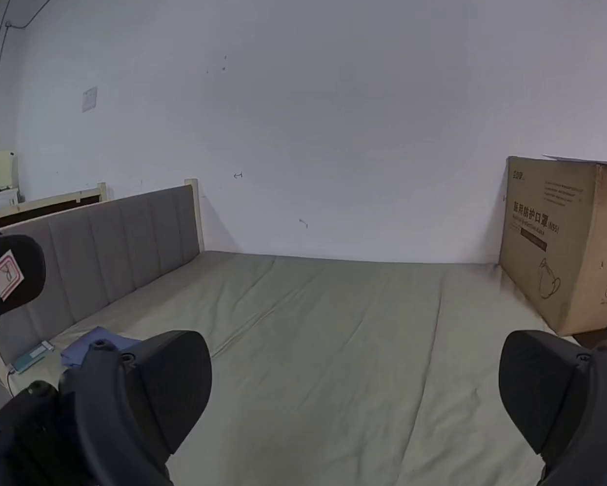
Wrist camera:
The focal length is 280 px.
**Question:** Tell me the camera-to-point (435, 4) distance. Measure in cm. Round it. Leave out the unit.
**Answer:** 79

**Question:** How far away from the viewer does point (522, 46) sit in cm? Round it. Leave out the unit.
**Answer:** 72

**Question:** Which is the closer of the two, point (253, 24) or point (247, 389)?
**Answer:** point (247, 389)

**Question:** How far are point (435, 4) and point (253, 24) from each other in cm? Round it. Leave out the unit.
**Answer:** 88

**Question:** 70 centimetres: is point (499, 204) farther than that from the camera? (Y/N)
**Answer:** Y.

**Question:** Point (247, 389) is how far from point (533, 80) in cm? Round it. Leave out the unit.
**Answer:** 152

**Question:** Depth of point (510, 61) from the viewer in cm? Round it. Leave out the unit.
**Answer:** 77

